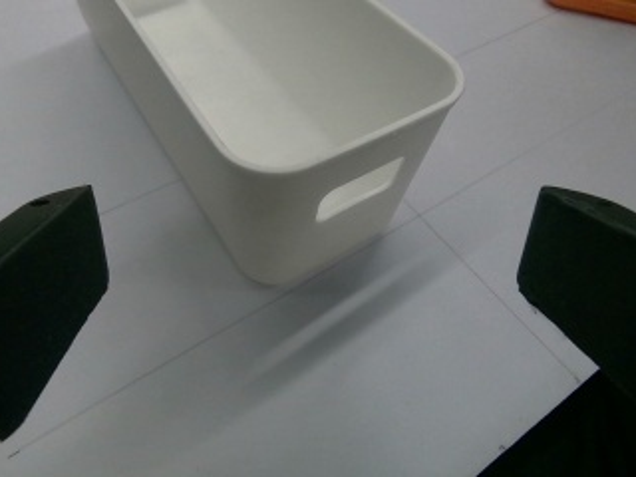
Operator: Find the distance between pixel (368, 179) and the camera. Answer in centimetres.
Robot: 24.8
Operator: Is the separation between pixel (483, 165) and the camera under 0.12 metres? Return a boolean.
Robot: false
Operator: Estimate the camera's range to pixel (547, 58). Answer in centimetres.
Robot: 33.1
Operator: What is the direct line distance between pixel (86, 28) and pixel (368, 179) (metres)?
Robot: 0.247
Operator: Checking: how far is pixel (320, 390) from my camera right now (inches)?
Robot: 7.4
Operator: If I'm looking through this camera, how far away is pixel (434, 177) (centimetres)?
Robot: 25.9
